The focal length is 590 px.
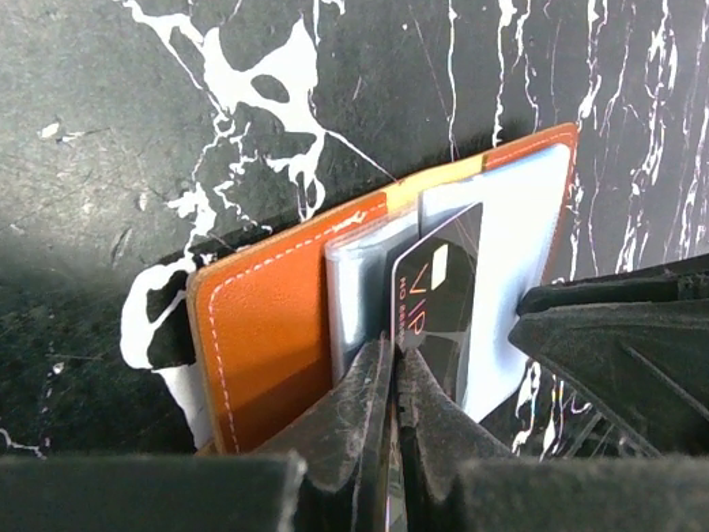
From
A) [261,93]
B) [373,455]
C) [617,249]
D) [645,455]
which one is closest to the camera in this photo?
[373,455]

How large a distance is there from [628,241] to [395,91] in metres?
0.238

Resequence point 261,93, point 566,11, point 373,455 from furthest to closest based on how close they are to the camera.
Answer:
1. point 566,11
2. point 261,93
3. point 373,455

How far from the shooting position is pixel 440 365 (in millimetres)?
173

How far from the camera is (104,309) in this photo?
0.345 feet

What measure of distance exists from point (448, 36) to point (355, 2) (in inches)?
1.46

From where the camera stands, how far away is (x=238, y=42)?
11.2cm

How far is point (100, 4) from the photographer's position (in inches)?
3.67

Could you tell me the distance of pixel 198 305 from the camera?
0.114 meters

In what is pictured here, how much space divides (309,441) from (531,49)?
15.9 centimetres

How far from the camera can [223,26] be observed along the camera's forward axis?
0.359 ft

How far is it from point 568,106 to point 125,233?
0.181 m

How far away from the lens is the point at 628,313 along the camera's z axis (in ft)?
0.587

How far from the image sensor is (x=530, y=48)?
0.632 ft

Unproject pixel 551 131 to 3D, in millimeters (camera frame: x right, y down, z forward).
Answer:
(71, -48, 208)

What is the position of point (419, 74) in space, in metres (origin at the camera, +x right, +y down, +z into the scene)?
(0.017, -0.050, 0.154)

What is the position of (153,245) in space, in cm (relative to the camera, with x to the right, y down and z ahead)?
(-3.6, -0.4, 10.9)

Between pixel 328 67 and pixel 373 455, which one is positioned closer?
pixel 373 455

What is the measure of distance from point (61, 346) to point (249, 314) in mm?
36

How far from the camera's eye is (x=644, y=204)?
0.338 metres

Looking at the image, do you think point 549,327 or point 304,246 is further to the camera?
point 549,327

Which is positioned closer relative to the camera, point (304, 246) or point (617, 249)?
point (304, 246)
